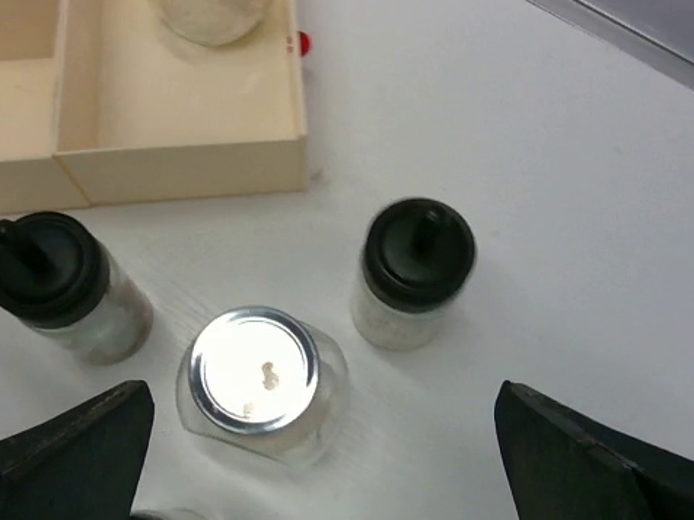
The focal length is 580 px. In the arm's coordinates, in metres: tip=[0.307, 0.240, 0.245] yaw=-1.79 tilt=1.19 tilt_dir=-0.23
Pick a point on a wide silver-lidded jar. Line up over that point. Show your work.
Wide silver-lidded jar: pixel (254, 380)
Going straight down, the gripper lands at: (321, 467)
Offset right in the picture ~ -0.035 m
Offset up in the picture ~ 0.036 m
Picture right, in the arm's axes = (cos(yaw), sin(yaw)) = (cos(-1.79), sin(-1.79)) = (-0.217, -0.976)
Picture up, in the arm's axes = (-sin(yaw), cos(yaw)) = (0.976, -0.217)
Move = offset right * picture right + offset up * picture up = -0.035 * (-0.217, -0.976) + 0.036 * (0.976, -0.217) = (0.043, 0.026) m
New position = tip + move = (0.307, 0.240) + (0.043, 0.026) = (0.350, 0.266) m
Length of the move = sqrt(0.043**2 + 0.026**2) = 0.050 m
Lined up before moving (within 0.02 m)? 0.050 >= 0.02, so no
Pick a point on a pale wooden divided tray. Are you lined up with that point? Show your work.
Pale wooden divided tray: pixel (181, 162)
Going straight down, the gripper lands at: (321, 467)
Offset right in the picture ~ -0.096 m
Offset up in the picture ~ 0.199 m
Picture right, in the arm's axes = (cos(yaw), sin(yaw)) = (cos(-1.79), sin(-1.79)) = (-0.217, -0.976)
Picture up, in the arm's axes = (-sin(yaw), cos(yaw)) = (0.976, -0.217)
Move = offset right * picture right + offset up * picture up = -0.096 * (-0.217, -0.976) + 0.199 * (0.976, -0.217) = (0.215, 0.051) m
New position = tip + move = (0.307, 0.240) + (0.215, 0.051) = (0.522, 0.291) m
Length of the move = sqrt(0.215**2 + 0.051**2) = 0.221 m
Lined up (within 0.02 m)? 0.221 >= 0.02, so no
